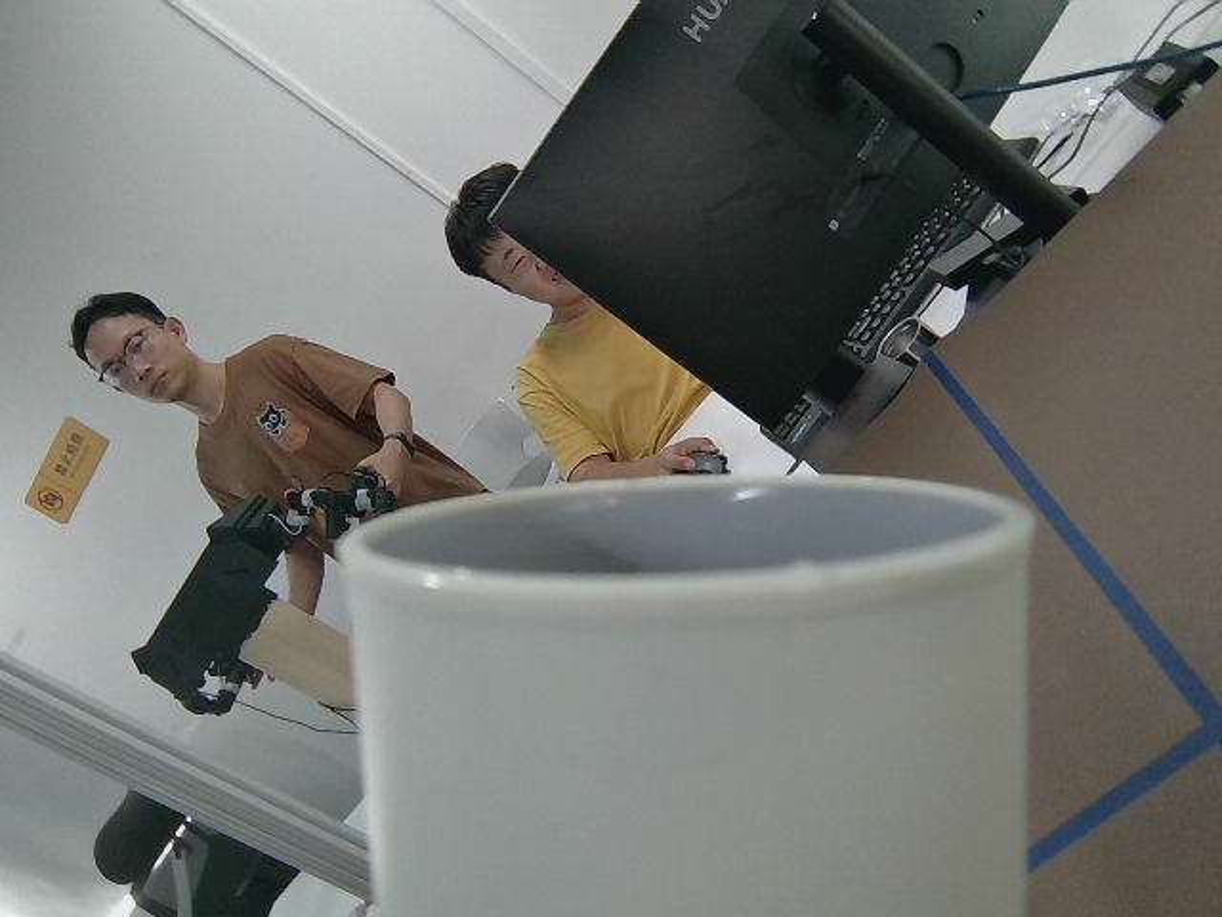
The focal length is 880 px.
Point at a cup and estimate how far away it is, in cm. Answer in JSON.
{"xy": [663, 696], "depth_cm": 10.0}
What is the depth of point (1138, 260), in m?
0.56
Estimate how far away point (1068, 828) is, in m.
0.38
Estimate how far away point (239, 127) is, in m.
2.44
